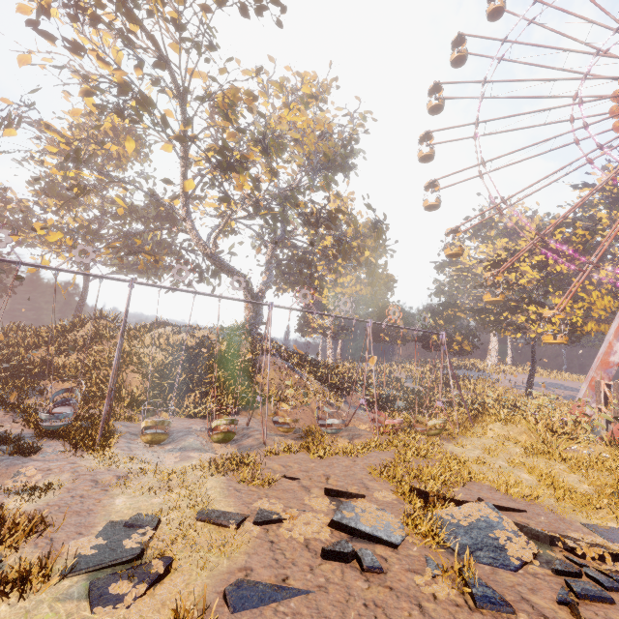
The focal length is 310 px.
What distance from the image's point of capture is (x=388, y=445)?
13969mm

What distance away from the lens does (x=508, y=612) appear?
5.29 metres

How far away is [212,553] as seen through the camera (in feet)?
19.8

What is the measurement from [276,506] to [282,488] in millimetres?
1112

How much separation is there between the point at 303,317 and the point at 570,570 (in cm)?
5190

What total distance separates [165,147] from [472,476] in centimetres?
2561

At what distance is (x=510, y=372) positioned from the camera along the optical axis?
2242 inches

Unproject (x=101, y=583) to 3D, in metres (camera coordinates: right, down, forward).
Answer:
(-3.28, 4.31, 4.86)

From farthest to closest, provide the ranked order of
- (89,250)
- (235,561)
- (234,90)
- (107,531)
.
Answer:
(234,90)
(89,250)
(107,531)
(235,561)

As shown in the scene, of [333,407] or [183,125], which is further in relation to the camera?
[183,125]

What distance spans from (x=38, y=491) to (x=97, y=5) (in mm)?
20461

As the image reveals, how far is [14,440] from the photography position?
1086 cm

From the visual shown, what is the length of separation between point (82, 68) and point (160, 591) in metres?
26.0

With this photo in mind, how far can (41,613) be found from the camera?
4410mm

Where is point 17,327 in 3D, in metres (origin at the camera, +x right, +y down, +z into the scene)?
(-24.39, 1.50, 25.89)

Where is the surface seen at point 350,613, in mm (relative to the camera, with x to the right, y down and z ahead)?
(663, 4903, 4988)

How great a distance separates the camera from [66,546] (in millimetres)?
5742

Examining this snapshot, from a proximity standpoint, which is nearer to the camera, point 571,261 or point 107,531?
point 107,531

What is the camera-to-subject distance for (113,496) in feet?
25.3

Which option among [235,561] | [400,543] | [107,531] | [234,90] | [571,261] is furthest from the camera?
[571,261]

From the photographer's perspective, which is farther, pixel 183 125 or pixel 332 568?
pixel 183 125

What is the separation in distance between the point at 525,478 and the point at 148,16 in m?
27.2

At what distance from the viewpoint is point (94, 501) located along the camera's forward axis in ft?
24.3
